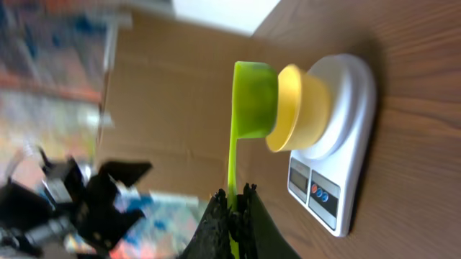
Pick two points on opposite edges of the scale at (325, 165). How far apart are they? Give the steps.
Actual size ≈ 21.5 cm
Opposite edges: (314, 217), (349, 55)
Size in the image = sqrt((349 - 314)^2 + (217 - 55)^2) = 166 px
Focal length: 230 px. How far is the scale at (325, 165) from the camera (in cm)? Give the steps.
Distance = focal length * actual size / size in the image = 230 * 21.5 / 166 = 29.8 cm
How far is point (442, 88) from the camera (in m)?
0.20
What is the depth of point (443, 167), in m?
0.18
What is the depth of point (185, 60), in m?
1.04
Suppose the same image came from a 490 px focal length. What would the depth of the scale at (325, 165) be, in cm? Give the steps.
Distance = focal length * actual size / size in the image = 490 * 21.5 / 166 = 63.5 cm
